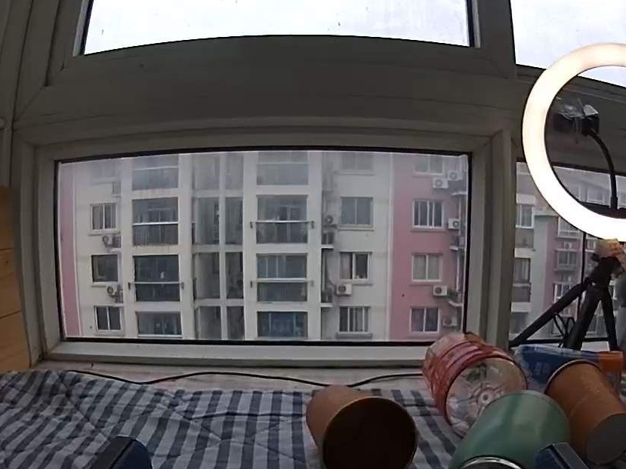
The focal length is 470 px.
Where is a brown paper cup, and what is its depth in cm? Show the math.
Position in the image: (363, 434)
Opposite edges: (319, 451), (409, 416)
Apparent size = sqrt((409 - 319)^2 + (451 - 416)^2) = 97 px
Real size: about 7.1 cm
Depth = focal length * real size / apparent size = 470 * 7.1 / 97 = 34.4 cm
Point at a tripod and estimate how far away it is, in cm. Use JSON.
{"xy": [594, 284], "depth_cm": 56.4}
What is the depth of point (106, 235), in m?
0.65
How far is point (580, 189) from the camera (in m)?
0.60
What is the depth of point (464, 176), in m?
0.66
